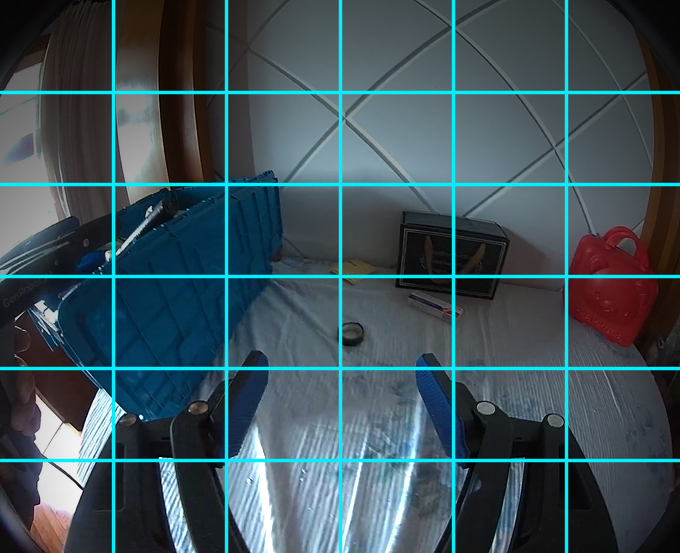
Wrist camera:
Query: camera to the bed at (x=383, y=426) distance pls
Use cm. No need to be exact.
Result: 37 cm
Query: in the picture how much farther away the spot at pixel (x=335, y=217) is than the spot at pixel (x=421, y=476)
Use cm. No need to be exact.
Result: 47 cm
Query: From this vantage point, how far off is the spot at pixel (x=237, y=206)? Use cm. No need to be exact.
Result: 44 cm
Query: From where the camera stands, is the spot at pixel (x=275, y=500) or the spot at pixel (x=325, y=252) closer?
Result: The spot at pixel (x=275, y=500)
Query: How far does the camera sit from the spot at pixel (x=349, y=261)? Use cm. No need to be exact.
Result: 80 cm
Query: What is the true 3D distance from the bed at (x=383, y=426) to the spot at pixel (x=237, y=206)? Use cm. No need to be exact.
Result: 46 cm
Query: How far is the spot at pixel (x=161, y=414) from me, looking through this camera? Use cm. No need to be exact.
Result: 28 cm
